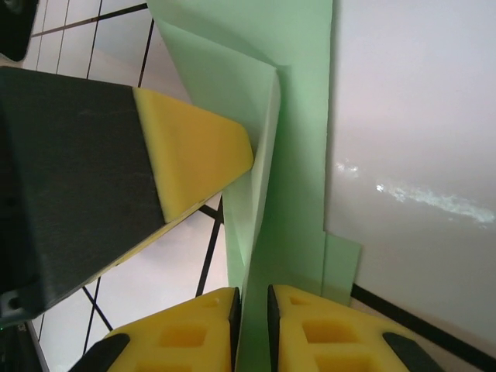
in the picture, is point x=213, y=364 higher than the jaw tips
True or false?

False.

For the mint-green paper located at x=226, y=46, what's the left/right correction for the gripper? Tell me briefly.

Approximately 12mm left.

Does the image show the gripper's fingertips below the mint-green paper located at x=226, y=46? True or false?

True.

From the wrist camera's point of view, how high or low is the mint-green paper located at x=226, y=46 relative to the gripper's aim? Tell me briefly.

69mm up.

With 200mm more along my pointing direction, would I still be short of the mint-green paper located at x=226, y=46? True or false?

false

